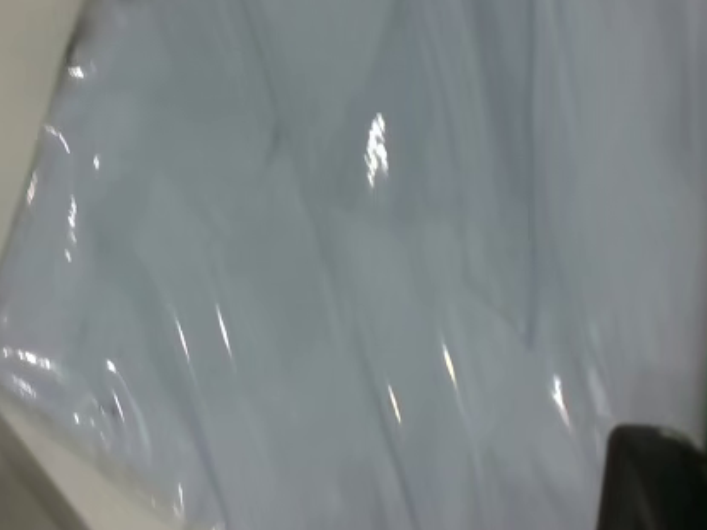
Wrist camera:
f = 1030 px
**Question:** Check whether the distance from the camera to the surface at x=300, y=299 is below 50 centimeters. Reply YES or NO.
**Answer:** YES.

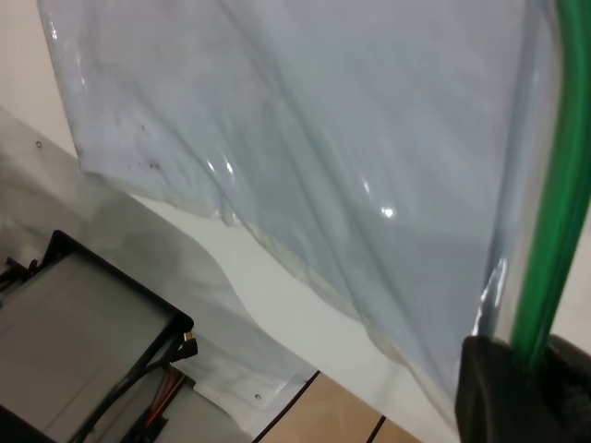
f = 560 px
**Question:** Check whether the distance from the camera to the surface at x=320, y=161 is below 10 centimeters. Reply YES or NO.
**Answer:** NO.

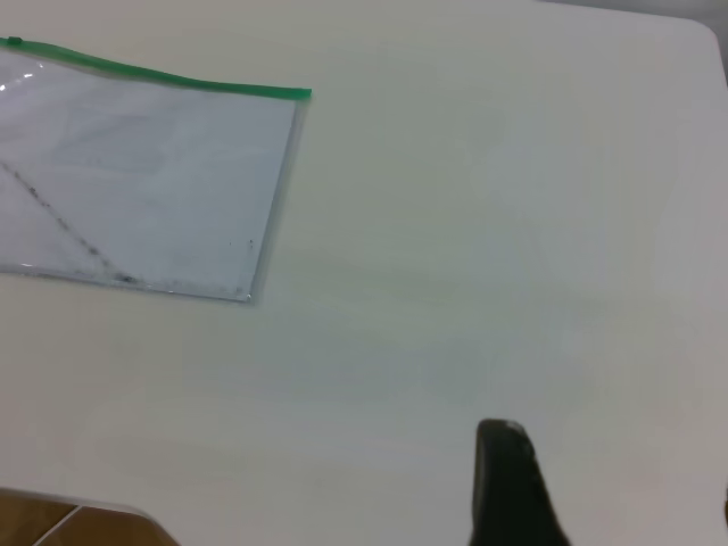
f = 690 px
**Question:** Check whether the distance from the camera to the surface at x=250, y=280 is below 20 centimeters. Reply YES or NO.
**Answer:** NO.

